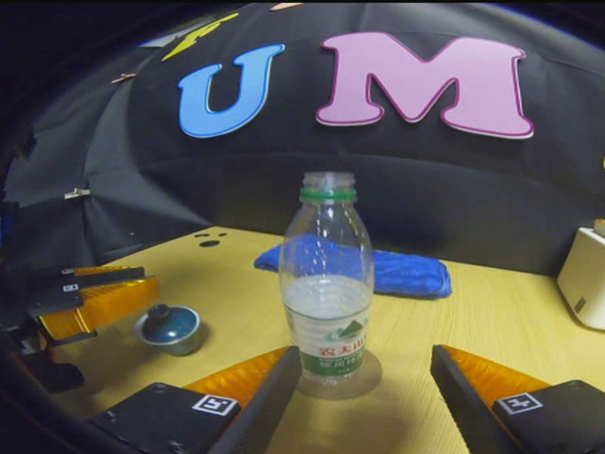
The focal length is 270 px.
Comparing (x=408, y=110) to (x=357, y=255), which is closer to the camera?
(x=357, y=255)

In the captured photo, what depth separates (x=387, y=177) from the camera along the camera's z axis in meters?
0.526

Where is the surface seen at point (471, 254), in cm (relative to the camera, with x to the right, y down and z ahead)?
(36.5, 5.4, 49.9)

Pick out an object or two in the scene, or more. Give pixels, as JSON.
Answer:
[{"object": "water bottle", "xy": [326, 277]}]

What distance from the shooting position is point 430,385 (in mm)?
201

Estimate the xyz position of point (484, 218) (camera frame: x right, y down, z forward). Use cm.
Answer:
(36.5, -3.7, 46.0)

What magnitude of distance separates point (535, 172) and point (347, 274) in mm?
492

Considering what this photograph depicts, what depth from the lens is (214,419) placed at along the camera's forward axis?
6.1cm

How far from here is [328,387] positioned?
0.209 m

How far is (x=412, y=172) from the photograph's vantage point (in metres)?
0.497

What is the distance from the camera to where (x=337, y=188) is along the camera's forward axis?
0.533ft

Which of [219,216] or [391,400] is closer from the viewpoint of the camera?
[391,400]

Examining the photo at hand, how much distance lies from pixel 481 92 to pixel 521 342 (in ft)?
1.624

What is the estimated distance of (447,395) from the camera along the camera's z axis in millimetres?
88

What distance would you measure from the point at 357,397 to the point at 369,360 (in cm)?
6.1

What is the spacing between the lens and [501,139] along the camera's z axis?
38.4cm

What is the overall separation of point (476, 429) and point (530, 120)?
1.844 ft

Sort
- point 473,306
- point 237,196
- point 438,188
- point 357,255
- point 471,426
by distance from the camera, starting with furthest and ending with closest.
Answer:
point 237,196 > point 438,188 > point 473,306 > point 357,255 > point 471,426
